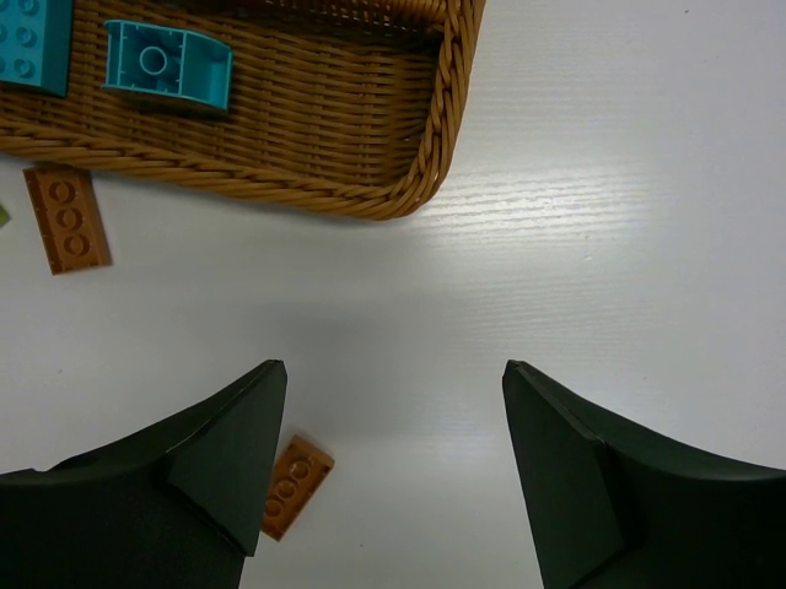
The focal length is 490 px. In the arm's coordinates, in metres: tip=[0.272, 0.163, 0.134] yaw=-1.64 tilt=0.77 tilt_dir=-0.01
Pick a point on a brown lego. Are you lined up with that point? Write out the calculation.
Brown lego: at (62, 190)
Spot straight below the gripper: (408, 313)
Error right in the image ≈ -0.208 m
Error up in the image ≈ 0.075 m
Image right, in the arm's axes = (cos(yaw), sin(yaw)) = (cos(-1.64), sin(-1.64)) = (-0.069, -0.998)
Image up, in the arm's axes = (-sin(yaw), cos(yaw)) = (0.998, -0.069)
Move = error right × image right + error up × image up = -0.208 × (-0.069, -0.998) + 0.075 × (0.998, -0.069) = (0.089, 0.202) m
New position = tip + move = (0.272, 0.163) + (0.089, 0.202) = (0.361, 0.365) m
Length of the move = √(0.089² + 0.202²) = 0.221 m
Lined up (within 0.02 m)? 0.221 ≥ 0.02, so no
